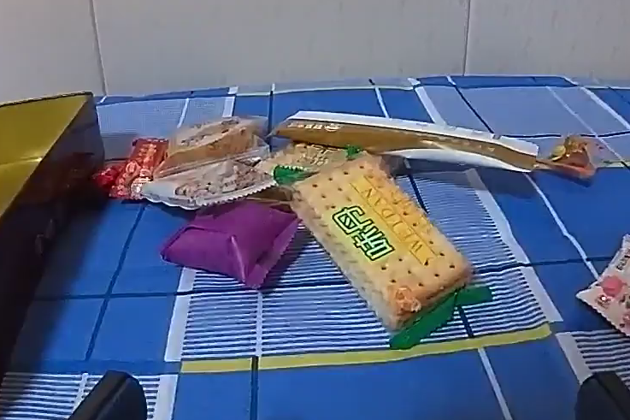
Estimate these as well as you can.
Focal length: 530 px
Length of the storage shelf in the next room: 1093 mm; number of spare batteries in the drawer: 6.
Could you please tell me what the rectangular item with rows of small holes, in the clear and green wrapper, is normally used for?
Eating as a snack
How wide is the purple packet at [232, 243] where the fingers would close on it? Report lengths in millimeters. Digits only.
39
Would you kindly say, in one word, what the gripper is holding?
Nothing
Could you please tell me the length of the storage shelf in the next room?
1093 mm
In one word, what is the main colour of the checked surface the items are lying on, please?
Blue
